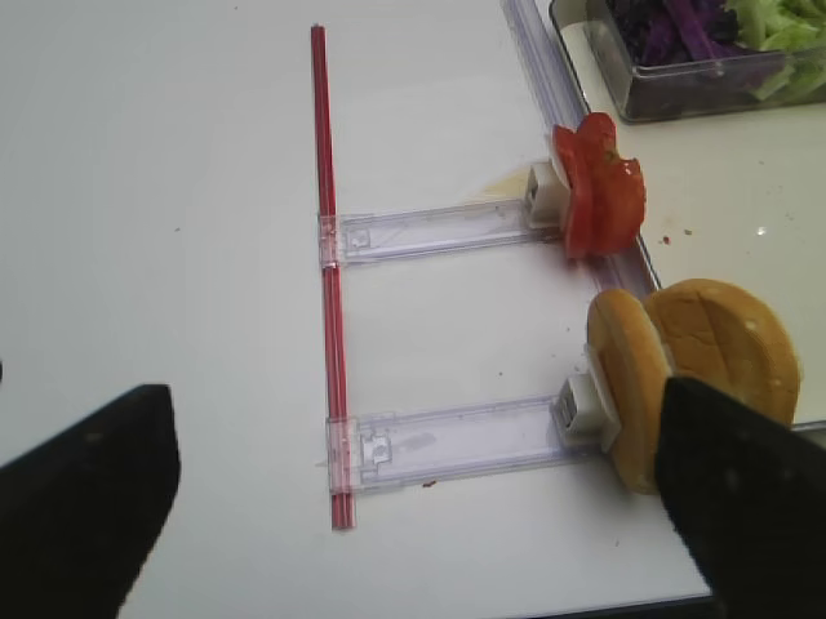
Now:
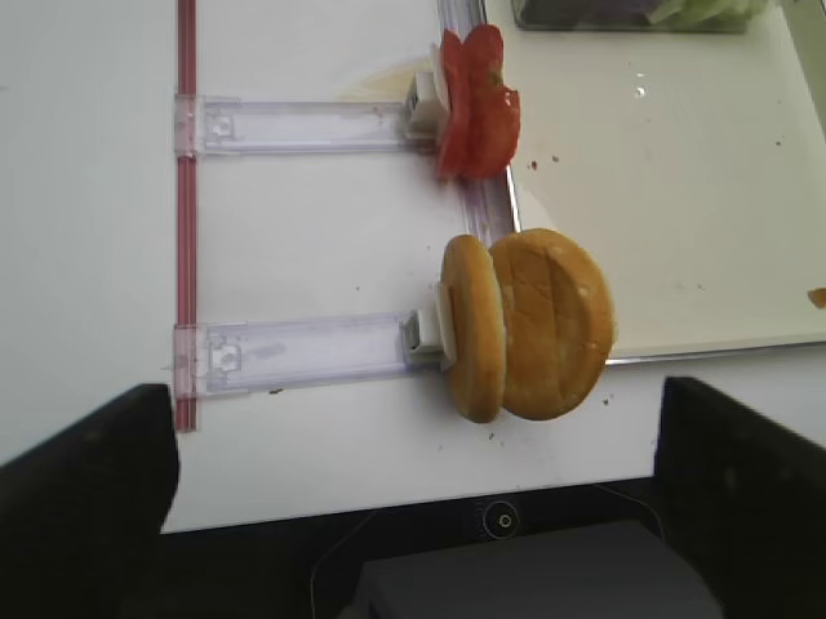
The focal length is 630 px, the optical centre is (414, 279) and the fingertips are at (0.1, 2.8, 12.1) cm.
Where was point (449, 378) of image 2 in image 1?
[614, 455]
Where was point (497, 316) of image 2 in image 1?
[658, 354]
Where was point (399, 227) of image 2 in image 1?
[534, 311]
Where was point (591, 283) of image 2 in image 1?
[758, 315]
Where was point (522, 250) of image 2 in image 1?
[671, 302]
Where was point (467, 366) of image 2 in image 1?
[635, 420]
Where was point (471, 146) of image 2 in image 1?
[597, 223]
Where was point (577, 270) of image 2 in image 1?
[739, 305]
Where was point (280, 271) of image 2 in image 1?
[423, 362]
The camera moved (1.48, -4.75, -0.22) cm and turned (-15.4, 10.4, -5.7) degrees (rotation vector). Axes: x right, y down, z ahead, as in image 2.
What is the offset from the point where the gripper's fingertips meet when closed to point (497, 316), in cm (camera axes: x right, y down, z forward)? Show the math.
Same point in image 1: (658, 354)
Lens distortion: small
Corrected for the turn = (658, 354) rotated by (15.4, -10.4, 5.7) degrees = (534, 201)
Shift in y = 201 - 316 = -115 px
Pixels from centre = 201 - 279 = -78 px
Depth = (focal length * move down - pixels from centre * move ahead) / shift = (630 * (-4.75) - (-78) * (-0.22)) / (-115) = (-2992.5 - 17.16) / (-115) = -3009.66 / (-115) = 26.2 cm
Right of the camera = (x - centre x) * depth / focal length = (497 - 414) * 26.2 / 630 = 3.5 cm
Down from the camera = (y - centre y) * depth / focal length = (316 - 279) * 26.2 / 630 = 1.5 cm
From the fingertips = (right, down, depth) - fingertips = (3.5, 1.5, 26.2) - (0.1, 2.8, 12.1) = (3.4, -1.3, 14.1) cm
Between the fingers? no
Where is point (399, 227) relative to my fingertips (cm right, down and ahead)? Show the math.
Same point in image 1: (534, 311)
Lens distortion: small
Corrected for the turn = (534, 311) rotated by (15.4, -10.4, 5.7) degrees = (424, 146)
Shift in y = 146 - 227 = -81 px
Pixels from centre = 146 - 279 = -133 px
Depth = (focal length * move down - pixels from centre * move ahead) / shift = (630 * (-4.75) - (-133) * (-0.22)) / (-81) = (-2992.5 - 29.26) / (-81) = -3021.76 / (-81) = 37.3 cm
Right of the camera = (x - centre x) * depth / focal length = (399 - 414) * 37.3 / 630 = -0.9 cm
Down from the camera = (y - centre y) * depth / focal length = (227 - 279) * 37.3 / 630 = -3.1 cm
From the fingertips = (right, down, depth) - fingertips = (-0.9, -3.1, 37.3) - (0.1, 2.8, 12.1) = (-1.0, -5.9, 25.2) cm
Between the fingers? no
